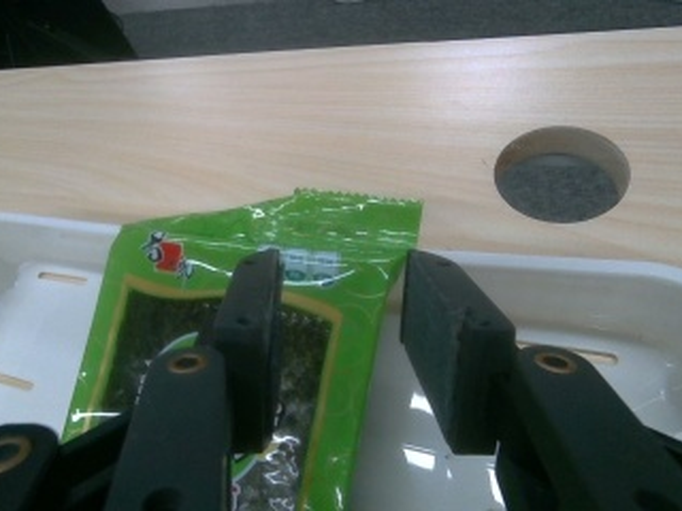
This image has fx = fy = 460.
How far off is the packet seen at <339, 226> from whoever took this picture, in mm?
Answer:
The camera is 154mm from the packet seen at <339, 226>.
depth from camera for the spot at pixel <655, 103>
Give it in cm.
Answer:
20.9cm.
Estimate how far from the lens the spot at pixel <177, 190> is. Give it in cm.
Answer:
It's roughly 24.7cm from the lens.
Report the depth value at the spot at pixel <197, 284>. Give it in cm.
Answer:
15.8cm.
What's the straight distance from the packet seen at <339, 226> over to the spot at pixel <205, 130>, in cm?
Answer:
It's about 15.0cm.
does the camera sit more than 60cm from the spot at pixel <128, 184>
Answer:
no
